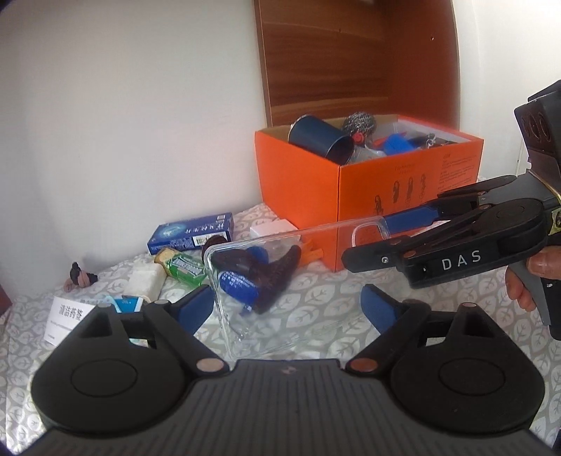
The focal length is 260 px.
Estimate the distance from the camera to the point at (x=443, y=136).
It's roughly 33.1 cm from the lens.
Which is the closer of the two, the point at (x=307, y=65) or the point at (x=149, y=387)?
Should be the point at (x=149, y=387).
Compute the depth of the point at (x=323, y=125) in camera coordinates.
The camera is 22.4 cm from the point at (x=323, y=125).
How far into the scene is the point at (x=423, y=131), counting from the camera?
36.5 cm from the camera.
